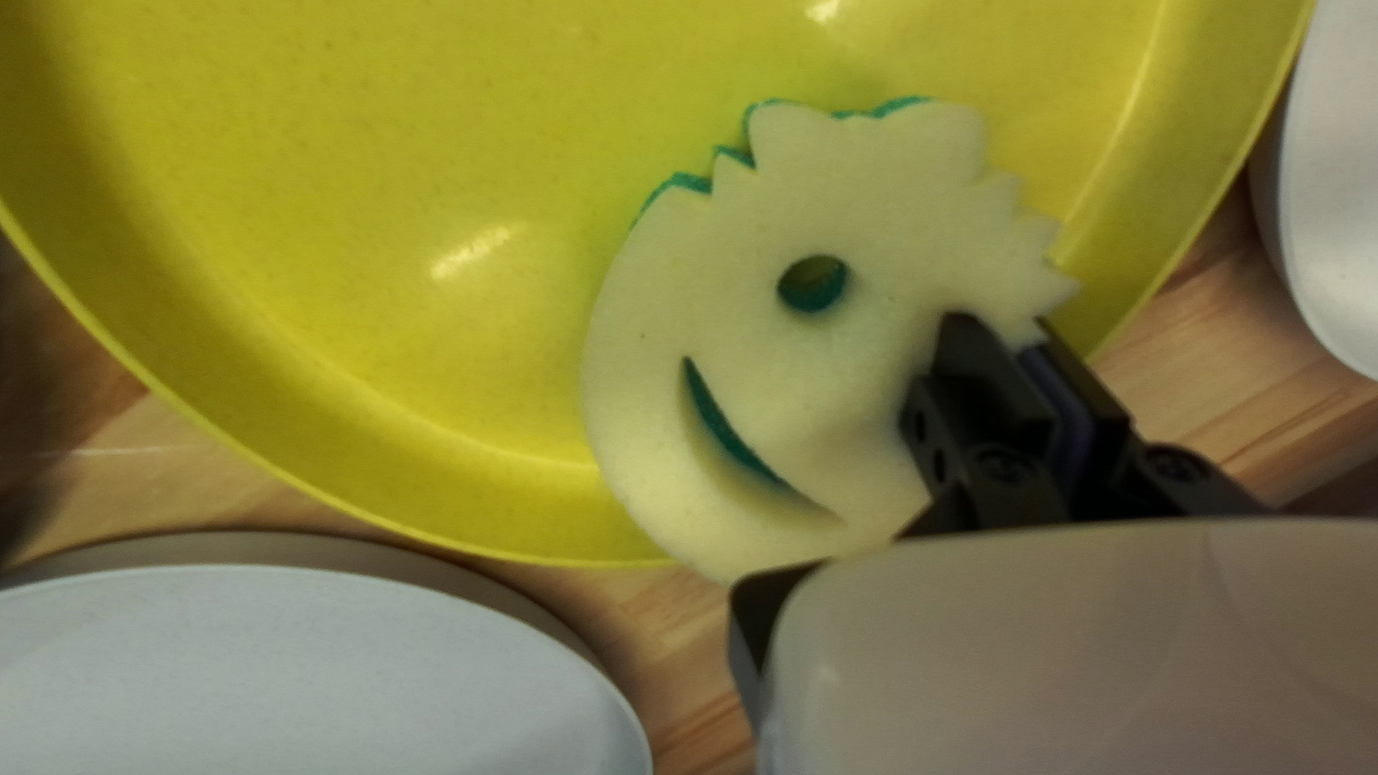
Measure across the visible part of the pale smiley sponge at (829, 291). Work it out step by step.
True size ≈ 10.4 cm
Opposite edges: (656, 541), (959, 105)
Apparent size = √((959 − 656)² + (541 − 105)²) = 531 px
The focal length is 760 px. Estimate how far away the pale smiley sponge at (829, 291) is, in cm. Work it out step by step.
Distance = focal length × true size ÷ apparent size = 760 × 10.4 ÷ 531 = 14.9 cm
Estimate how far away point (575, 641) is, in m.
0.235
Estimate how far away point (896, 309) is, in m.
0.148
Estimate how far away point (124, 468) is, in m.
0.190
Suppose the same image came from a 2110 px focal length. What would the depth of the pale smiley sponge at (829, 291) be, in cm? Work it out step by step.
Distance = focal length × true size ÷ apparent size = 2110 × 10.4 ÷ 531 = 41.3 cm
